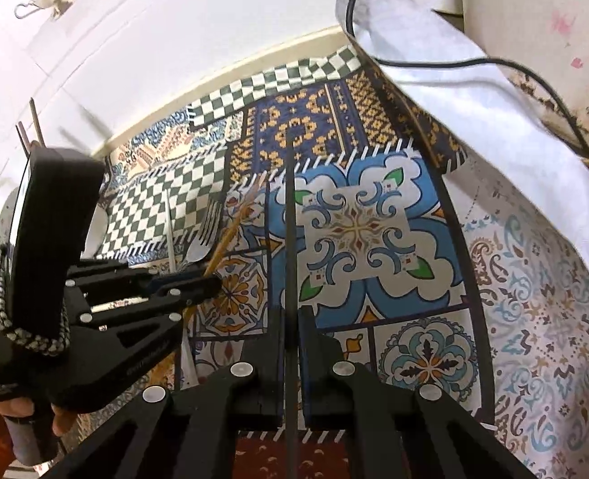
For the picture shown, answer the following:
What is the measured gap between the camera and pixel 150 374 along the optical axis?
20.0 centimetres

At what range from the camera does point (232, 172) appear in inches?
10.41

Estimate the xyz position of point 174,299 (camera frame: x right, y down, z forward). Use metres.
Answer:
(-0.072, 0.036, 0.155)

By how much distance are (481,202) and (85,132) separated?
52.5cm

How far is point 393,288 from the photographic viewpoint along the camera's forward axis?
0.168 m

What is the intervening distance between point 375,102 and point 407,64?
2.08 inches

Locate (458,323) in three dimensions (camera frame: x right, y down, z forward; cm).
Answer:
(10.1, 5.0, 14.4)

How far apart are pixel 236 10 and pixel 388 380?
1.241 ft

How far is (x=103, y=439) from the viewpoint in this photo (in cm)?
4.2

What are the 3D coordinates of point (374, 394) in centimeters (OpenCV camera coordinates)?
(2.3, 4.3, 6.8)

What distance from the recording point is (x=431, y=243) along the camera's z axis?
171mm

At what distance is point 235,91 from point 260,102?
4.3cm

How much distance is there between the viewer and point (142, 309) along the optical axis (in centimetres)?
13.2

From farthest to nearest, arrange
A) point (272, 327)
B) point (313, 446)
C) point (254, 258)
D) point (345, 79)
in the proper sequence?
1. point (345, 79)
2. point (254, 258)
3. point (313, 446)
4. point (272, 327)

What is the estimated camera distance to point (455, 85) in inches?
7.45

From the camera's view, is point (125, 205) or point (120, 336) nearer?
point (120, 336)

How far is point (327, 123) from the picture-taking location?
25.0cm

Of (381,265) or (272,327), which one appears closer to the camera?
(272,327)

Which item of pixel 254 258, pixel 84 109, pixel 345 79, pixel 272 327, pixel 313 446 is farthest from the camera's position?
pixel 84 109

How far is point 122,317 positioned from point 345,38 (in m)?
0.350

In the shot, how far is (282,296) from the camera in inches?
7.58

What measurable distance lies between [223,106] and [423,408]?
1.173 feet

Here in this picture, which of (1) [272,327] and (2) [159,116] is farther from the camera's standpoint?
(2) [159,116]
